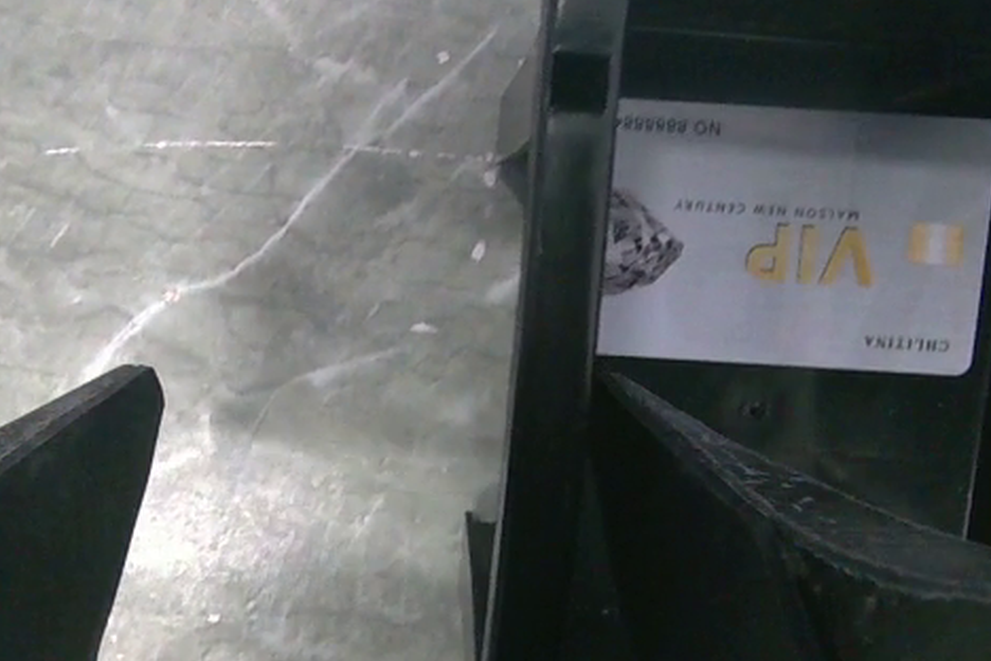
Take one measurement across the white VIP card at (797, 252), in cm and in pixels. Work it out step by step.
Real size ~ 5.3 cm
Edge pixels: (790, 364), (806, 110)
Size in the image = sqrt((806 - 790)**2 + (364 - 110)**2) = 255 px
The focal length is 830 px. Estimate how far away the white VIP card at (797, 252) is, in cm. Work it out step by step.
Depth = focal length * real size / size in the image = 830 * 5.3 / 255 = 17.3 cm
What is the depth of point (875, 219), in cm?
17.3
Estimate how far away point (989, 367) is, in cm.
17.5
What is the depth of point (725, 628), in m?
0.09
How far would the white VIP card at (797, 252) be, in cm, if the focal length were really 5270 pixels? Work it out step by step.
Depth = focal length * real size / size in the image = 5270 * 5.3 / 255 = 109.5 cm
